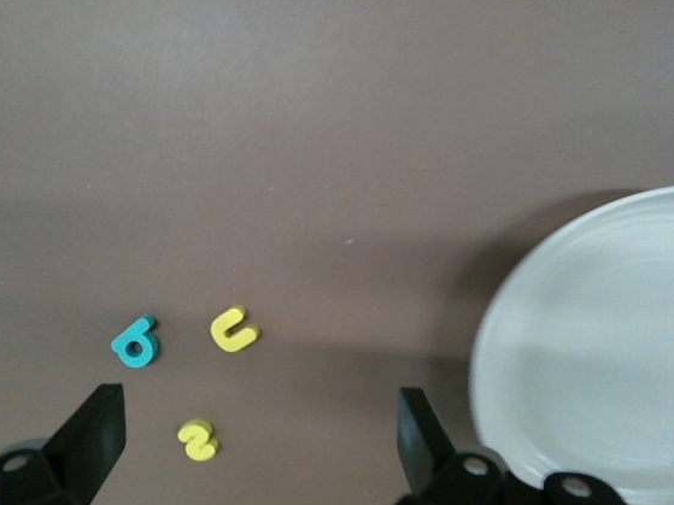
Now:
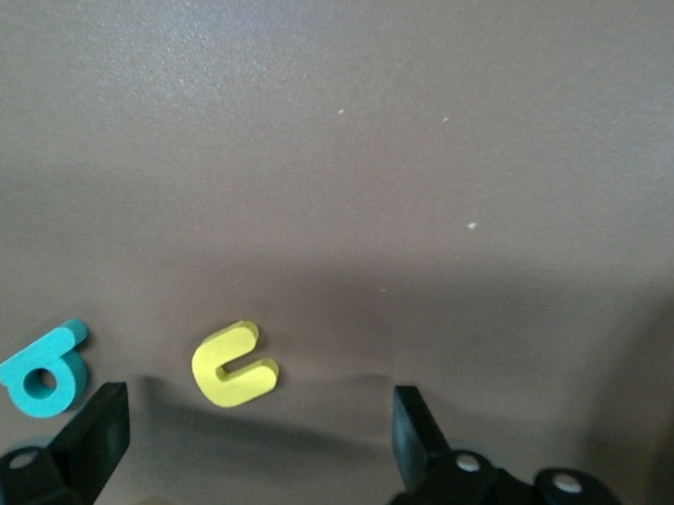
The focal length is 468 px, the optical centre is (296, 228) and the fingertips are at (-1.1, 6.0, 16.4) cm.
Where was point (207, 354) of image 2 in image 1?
[218, 325]
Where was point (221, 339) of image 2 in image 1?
[224, 316]
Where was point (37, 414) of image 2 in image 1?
[135, 365]
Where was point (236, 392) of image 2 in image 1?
[235, 343]
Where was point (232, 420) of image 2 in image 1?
[236, 358]
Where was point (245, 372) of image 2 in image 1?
[239, 332]
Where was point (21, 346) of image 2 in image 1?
[121, 330]
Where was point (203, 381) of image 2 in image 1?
[217, 338]
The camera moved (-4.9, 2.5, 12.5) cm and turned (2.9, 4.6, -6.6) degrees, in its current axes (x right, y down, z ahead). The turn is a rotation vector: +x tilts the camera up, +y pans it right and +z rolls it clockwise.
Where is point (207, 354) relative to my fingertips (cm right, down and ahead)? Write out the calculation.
Same point in image 1: (218, 325)
Lens distortion: small
With the camera's turn undone = (218, 325) rotated by (-2.9, -4.6, 6.6) degrees = (165, 340)
Disparity in x = 165 - 207 = -42 px
Pixels from centre = 165 - 296 = -131 px
Depth = (focal length × move right - pixels from centre × move ahead) / disparity = (468 × (-4.9) - (-131) × 12.5) / (-42) = (-2293.2 - (-1637.5)) / (-42) = -655.7 / (-42) = 15.6 cm
Right of the camera = (x - centre x) × depth / focal length = (207 - 296) × 15.6 / 468 = -3.0 cm
Down from the camera = (y - centre y) × depth / focal length = (354 - 228) × 15.6 / 468 = 4.2 cm
From the fingertips = (right, down, depth) - fingertips = (-3.0, 4.2, 15.6) - (-1.1, 6.0, 16.4) = (-1.9, -1.8, -0.8) cm
Between the fingers? no
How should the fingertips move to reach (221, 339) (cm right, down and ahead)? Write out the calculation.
Same point in image 1: (224, 316)
Lens distortion: small
With the camera's turn undone = (224, 316) rotated by (-2.9, -4.6, 6.6) degrees = (173, 331)
Disparity in x = 173 - 221 = -48 px
Pixels from centre = 173 - 296 = -123 px
Depth = (focal length × move right - pixels from centre × move ahead) / disparity = (468 × (-4.9) - (-123) × 12.5) / (-48) = (-2293.2 - (-1537.5)) / (-48) = -755.7 / (-48) = 15.7 cm
Right of the camera = (x - centre x) × depth / focal length = (221 - 296) × 15.7 / 468 = -2.5 cm
Down from the camera = (y - centre y) × depth / focal length = (339 - 228) × 15.7 / 468 = 3.7 cm
From the fingertips = (right, down, depth) - fingertips = (-2.5, 3.7, 15.7) - (-1.1, 6.0, 16.4) = (-1.4, -2.3, -0.7) cm
Between the fingers? no
